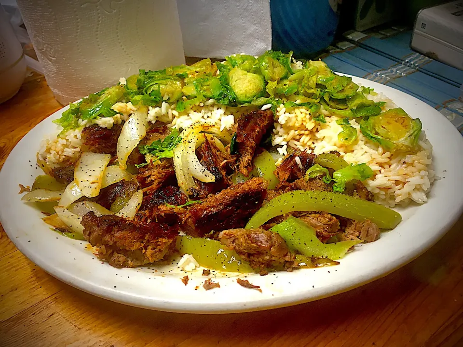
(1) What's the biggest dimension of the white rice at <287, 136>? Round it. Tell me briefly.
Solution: around 11 inches
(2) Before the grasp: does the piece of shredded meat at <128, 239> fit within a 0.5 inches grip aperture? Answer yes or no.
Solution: No
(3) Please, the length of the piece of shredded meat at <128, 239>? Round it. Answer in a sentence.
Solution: It's 2 inches long.
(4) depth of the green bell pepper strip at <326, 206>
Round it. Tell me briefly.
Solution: Looks like 14 inches.
